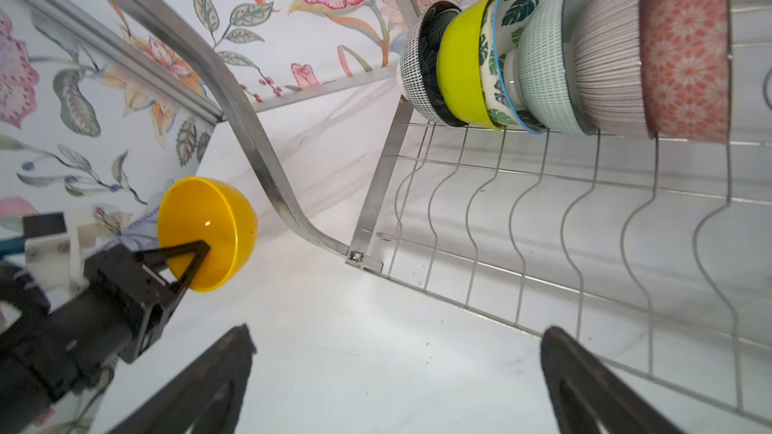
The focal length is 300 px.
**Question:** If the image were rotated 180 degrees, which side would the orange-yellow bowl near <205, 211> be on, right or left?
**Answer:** right

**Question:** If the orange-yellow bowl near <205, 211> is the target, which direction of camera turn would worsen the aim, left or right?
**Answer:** right

